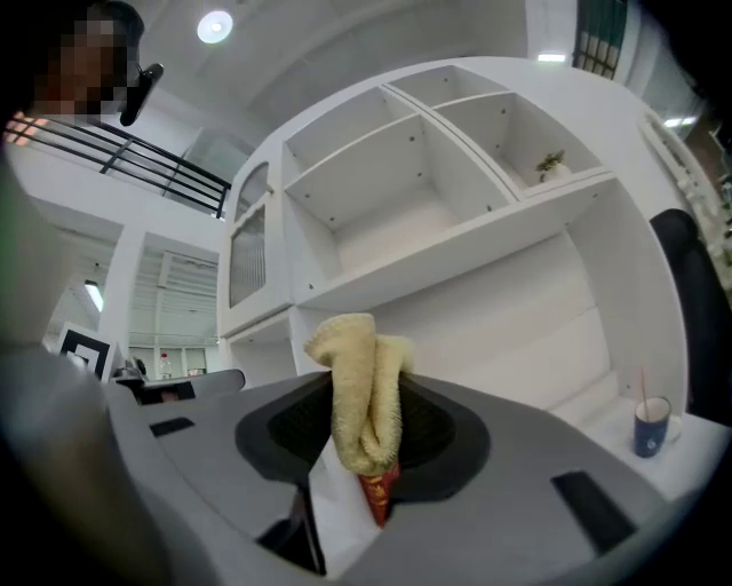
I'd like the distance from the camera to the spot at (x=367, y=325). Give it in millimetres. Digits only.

93

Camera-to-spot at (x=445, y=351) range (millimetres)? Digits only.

414

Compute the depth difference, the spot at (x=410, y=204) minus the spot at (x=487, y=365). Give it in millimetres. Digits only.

156

